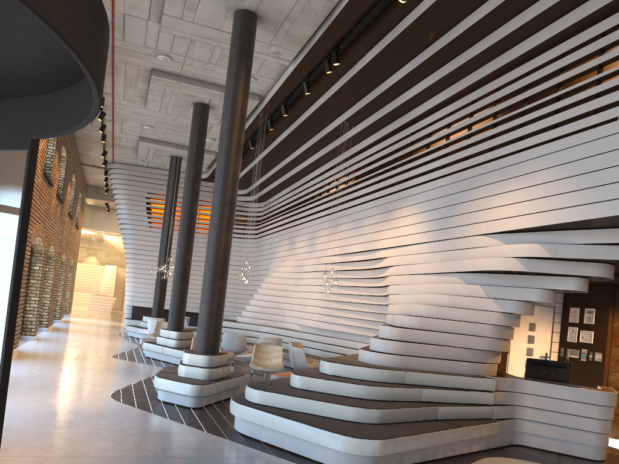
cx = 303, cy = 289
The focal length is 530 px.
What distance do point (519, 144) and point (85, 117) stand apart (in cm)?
591

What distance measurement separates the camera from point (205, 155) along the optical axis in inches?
666

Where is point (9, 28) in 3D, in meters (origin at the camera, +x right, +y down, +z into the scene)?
(-1.38, -1.23, 2.50)

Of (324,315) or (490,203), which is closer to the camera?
(490,203)

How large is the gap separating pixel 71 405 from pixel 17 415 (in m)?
0.81

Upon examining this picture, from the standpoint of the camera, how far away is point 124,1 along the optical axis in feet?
28.1

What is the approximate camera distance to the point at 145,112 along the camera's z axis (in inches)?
544

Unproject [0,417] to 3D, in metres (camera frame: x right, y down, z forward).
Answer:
(-1.91, 0.81, 3.36)

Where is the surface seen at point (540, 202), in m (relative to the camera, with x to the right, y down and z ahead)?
(2.94, -1.08, 6.59)

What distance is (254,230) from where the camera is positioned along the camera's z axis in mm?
20815

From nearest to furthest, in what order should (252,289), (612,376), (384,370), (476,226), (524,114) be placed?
(384,370)
(524,114)
(476,226)
(612,376)
(252,289)

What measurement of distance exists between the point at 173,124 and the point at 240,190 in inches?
235

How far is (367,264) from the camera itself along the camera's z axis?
36.9ft

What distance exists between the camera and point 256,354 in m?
10.3

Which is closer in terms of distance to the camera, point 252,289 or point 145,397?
point 145,397

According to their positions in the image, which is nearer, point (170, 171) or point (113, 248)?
point (170, 171)

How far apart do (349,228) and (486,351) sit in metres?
5.38

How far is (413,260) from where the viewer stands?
9.27 metres

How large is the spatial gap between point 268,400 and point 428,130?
582 centimetres

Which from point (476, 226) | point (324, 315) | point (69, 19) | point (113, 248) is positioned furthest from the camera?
point (113, 248)

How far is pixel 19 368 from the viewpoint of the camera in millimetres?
9102

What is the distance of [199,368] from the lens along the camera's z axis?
7.76m

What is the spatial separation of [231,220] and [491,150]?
3954 mm
